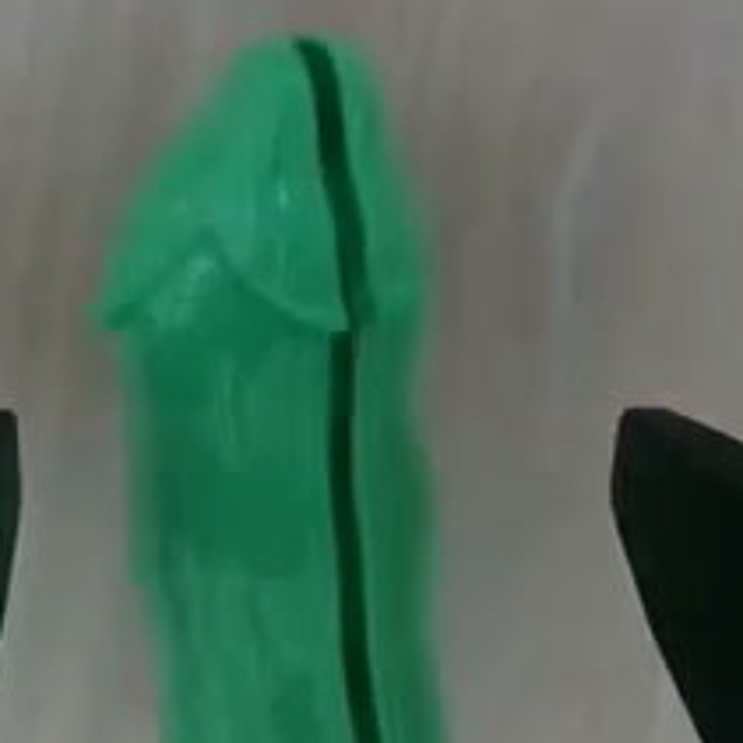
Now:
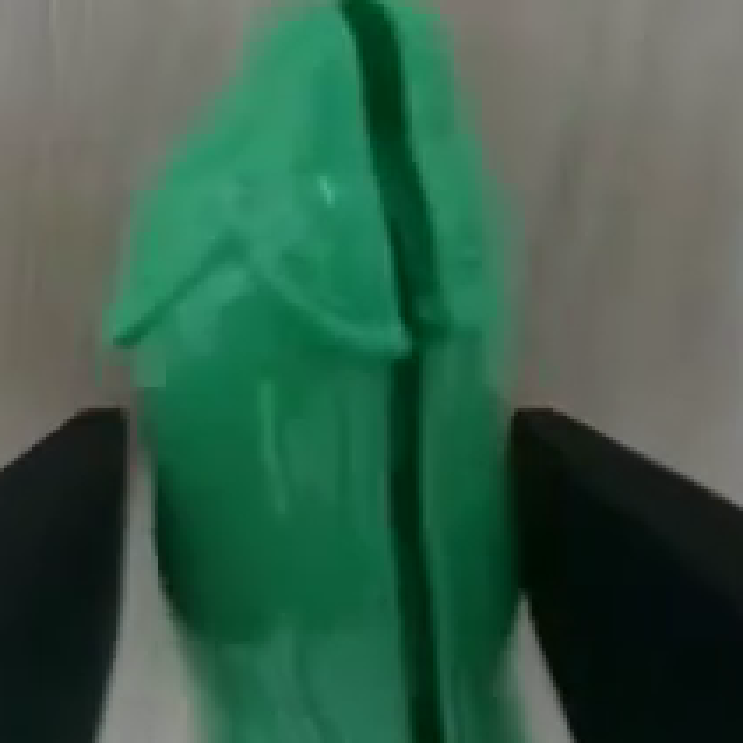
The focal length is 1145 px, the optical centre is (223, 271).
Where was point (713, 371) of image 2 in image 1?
[548, 334]
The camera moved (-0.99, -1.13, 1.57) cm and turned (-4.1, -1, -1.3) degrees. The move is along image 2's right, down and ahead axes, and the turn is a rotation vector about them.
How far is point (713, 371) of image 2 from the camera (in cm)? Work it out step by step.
Same point in image 1: (548, 334)
Lens distortion: small
Without the rotation = (548, 334) rotated by (4.1, 1, 1.3) degrees = (569, 260)
Disparity in x = 569 - 713 = -144 px
Pixels from centre = 569 - 223 = 346 px
Depth = (focal length * move right - pixels from centre * move ahead) / disparity = (1145 * (-0.99) - 346 * 1.57) / (-144) = (-1133.55 - 543.22) / (-144) = -1676.77 / (-144) = 11.6 cm
